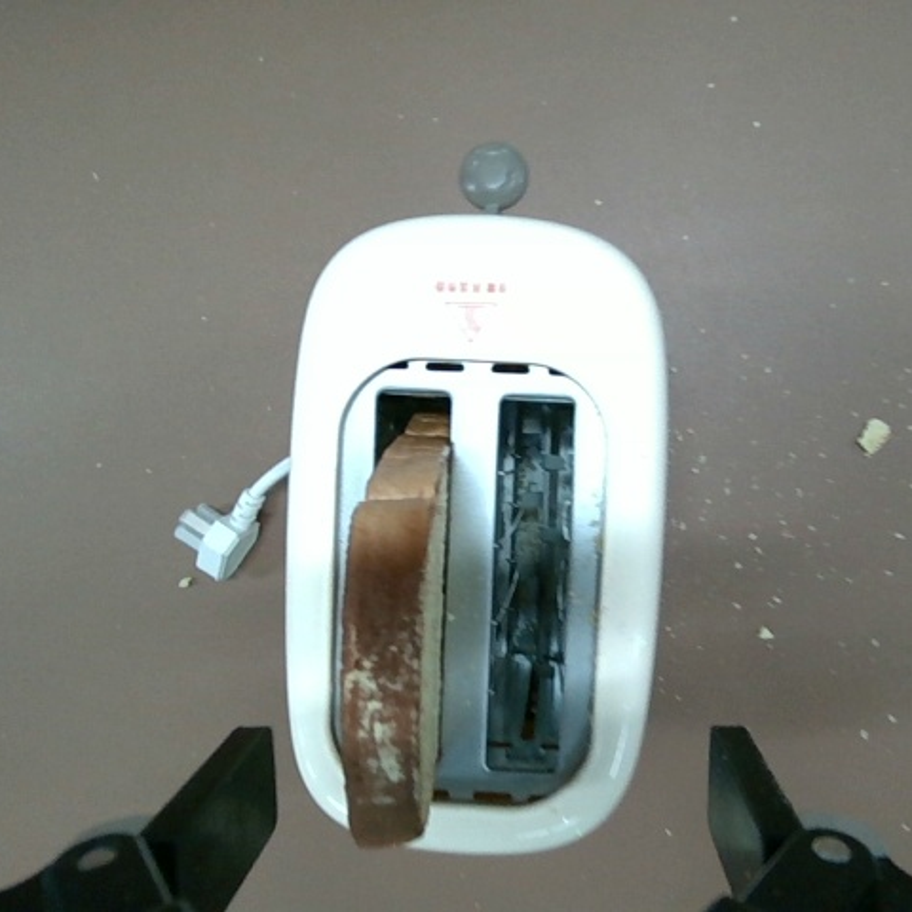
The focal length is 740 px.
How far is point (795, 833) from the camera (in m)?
0.112
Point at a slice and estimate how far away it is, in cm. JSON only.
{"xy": [392, 616], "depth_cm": 17.3}
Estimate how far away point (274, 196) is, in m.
0.400
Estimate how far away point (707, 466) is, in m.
0.401
